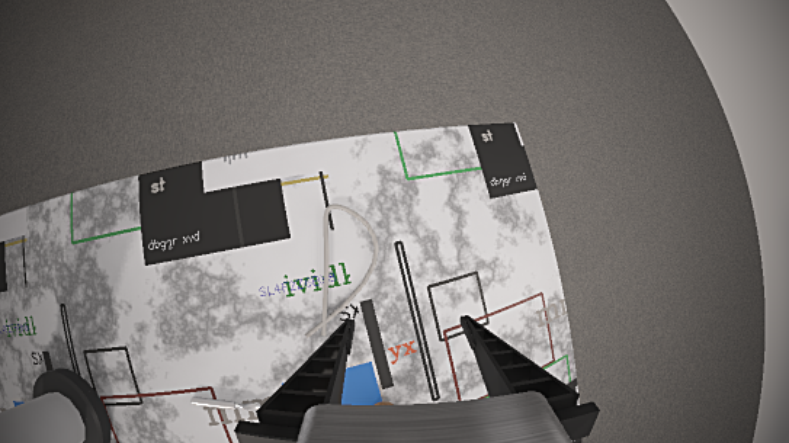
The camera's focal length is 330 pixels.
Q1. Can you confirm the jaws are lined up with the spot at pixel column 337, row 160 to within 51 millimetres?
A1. No

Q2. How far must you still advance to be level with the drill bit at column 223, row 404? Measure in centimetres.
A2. 3

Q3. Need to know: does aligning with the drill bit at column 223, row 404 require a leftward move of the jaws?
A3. Yes

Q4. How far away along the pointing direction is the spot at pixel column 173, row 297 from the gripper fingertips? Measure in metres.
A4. 0.06

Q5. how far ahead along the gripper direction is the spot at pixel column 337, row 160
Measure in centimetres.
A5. 14

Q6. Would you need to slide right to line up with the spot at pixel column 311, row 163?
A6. No

